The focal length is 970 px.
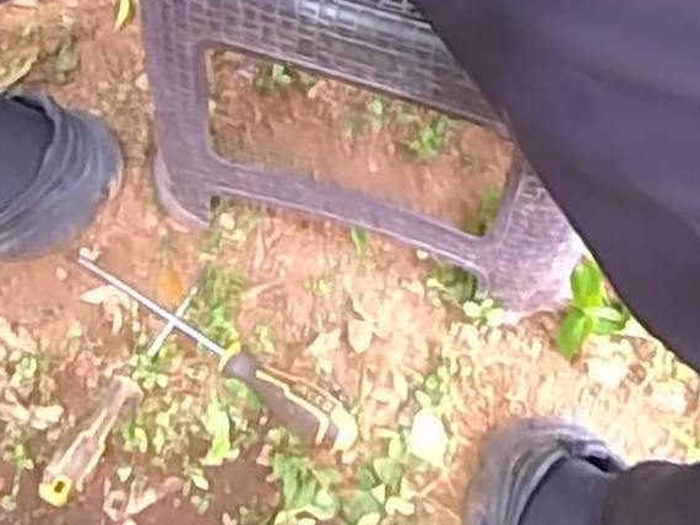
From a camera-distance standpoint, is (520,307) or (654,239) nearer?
(654,239)

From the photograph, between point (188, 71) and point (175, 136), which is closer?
point (188, 71)

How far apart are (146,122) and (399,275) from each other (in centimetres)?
23.6

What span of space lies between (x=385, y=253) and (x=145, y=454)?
9.12 inches

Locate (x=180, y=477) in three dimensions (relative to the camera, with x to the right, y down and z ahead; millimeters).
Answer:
(-118, 150, 671)

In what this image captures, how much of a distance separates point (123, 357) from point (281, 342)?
0.116 metres

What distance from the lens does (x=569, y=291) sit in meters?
0.712

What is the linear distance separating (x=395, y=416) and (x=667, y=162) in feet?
1.386

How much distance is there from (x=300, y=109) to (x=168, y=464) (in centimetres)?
30.0

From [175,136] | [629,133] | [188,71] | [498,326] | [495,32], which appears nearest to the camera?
[629,133]

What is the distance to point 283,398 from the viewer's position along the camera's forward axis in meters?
0.669

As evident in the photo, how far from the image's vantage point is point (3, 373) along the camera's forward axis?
690mm

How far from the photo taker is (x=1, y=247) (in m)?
0.709

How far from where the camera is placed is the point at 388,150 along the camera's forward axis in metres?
0.768

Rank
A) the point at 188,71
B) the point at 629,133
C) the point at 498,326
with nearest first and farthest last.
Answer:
1. the point at 629,133
2. the point at 188,71
3. the point at 498,326

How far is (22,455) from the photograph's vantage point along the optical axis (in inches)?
25.97

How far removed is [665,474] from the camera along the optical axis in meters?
0.455

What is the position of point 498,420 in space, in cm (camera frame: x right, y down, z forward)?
(10.5, 11.2, 69.9)

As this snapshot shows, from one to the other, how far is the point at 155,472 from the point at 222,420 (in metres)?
0.061

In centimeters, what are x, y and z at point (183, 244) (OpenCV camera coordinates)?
(-12.7, -1.4, 73.4)

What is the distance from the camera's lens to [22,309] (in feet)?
2.348

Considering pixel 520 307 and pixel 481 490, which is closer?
pixel 481 490

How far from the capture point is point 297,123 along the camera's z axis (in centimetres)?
78.0
